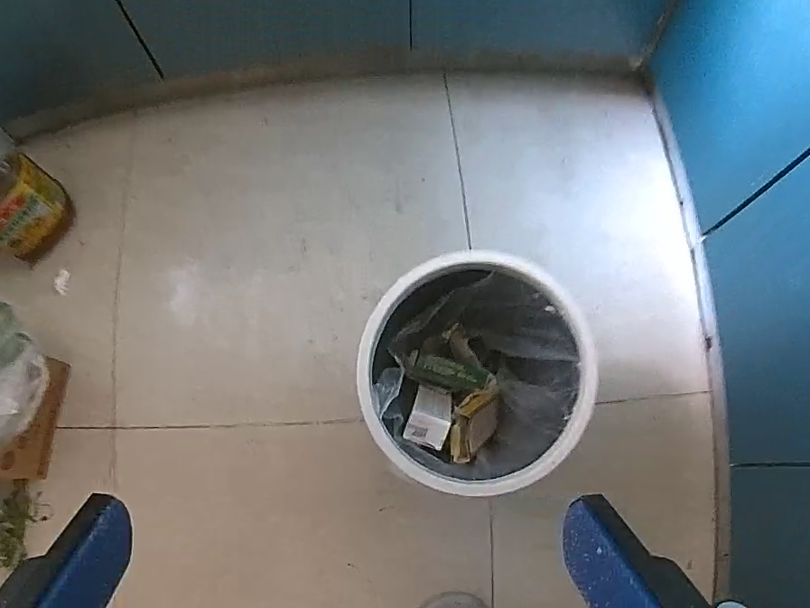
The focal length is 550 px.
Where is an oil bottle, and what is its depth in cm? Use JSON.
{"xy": [2, 197], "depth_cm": 72.6}
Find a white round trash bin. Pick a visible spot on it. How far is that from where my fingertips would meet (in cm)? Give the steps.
Where the fingertips would meet: at (339, 483), depth ≈ 13.1 cm
White round trash bin: at (575, 323), depth ≈ 52.0 cm
Forward = object depth - fingertip depth = 52.0 - 13.1 = 38.9 cm
Right of the fingertips ≈ 23.7 cm
Down from the fingertips ≈ -5.0 cm
Distance = √(forward² + right² + down²) = √(38.9² + 23.7² + (-5.0)²) = 45.8 cm
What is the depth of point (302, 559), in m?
0.756
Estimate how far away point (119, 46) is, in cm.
72.3
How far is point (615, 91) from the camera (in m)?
0.844
